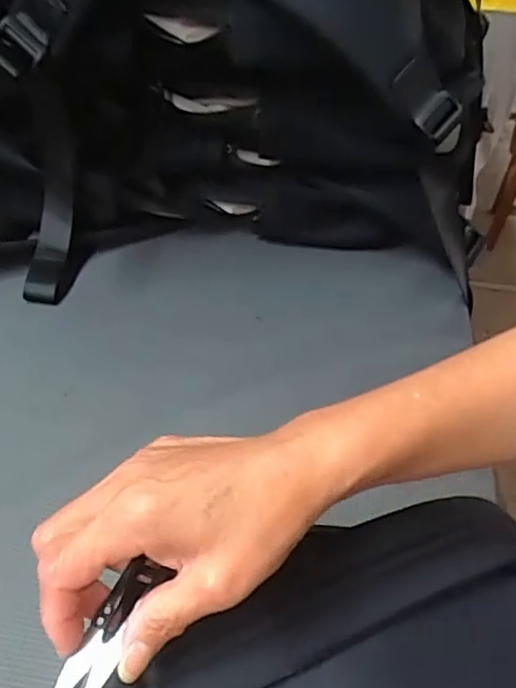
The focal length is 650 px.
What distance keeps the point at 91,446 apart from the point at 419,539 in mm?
241

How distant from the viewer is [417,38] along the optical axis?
0.49 meters

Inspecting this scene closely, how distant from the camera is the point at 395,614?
0.921ft

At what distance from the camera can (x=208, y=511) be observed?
0.765 ft

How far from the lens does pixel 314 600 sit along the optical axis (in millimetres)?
280

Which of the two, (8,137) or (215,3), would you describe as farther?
(8,137)

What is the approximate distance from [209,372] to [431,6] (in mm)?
307

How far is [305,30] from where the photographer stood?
48.0 cm

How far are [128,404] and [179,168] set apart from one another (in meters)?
0.24

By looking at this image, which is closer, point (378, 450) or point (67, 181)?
point (378, 450)

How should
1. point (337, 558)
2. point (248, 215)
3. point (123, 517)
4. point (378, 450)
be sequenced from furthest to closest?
1. point (248, 215)
2. point (337, 558)
3. point (378, 450)
4. point (123, 517)

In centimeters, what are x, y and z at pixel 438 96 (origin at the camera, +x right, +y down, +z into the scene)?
(12.7, -16.9, 47.2)

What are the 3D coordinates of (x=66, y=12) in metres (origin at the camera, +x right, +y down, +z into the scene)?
(-0.131, -0.224, 0.476)

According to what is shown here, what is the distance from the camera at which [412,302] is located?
1.940 feet

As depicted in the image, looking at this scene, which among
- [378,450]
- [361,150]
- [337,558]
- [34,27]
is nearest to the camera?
[378,450]

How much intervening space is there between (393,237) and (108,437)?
1.101ft

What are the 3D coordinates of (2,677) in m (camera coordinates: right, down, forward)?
(-0.132, 0.174, 0.319)

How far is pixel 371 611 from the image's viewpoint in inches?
11.03

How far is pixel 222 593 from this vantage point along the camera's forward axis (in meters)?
0.23

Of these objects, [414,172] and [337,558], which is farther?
[414,172]

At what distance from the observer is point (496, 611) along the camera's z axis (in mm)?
298

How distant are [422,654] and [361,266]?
1.366 ft

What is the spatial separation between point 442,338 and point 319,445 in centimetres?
33.8
